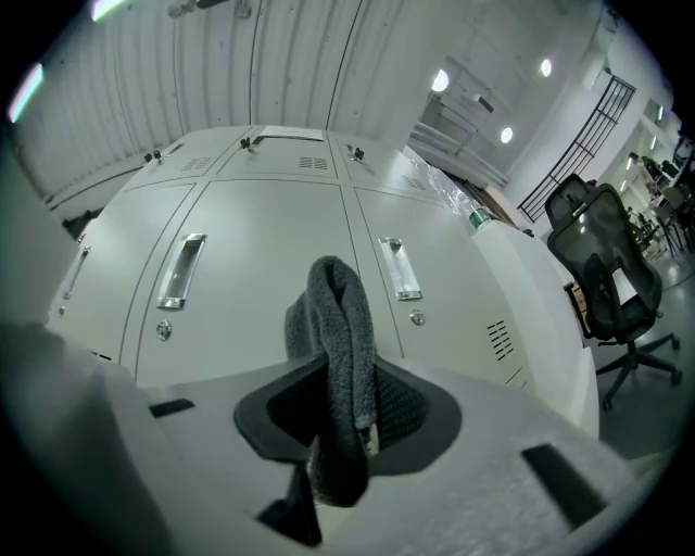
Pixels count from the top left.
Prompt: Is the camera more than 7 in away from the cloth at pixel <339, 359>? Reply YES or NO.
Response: NO.

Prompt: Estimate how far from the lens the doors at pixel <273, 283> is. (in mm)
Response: Somewhere near 176 mm.

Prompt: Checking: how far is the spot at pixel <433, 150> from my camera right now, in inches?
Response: 125.8 in or so.

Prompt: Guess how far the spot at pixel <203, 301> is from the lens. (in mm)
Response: Somewhere near 143 mm.

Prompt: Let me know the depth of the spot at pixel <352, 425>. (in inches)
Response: Approximately 2.7 in.

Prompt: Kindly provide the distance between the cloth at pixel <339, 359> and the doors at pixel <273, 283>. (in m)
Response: About 0.124 m, straight-line.

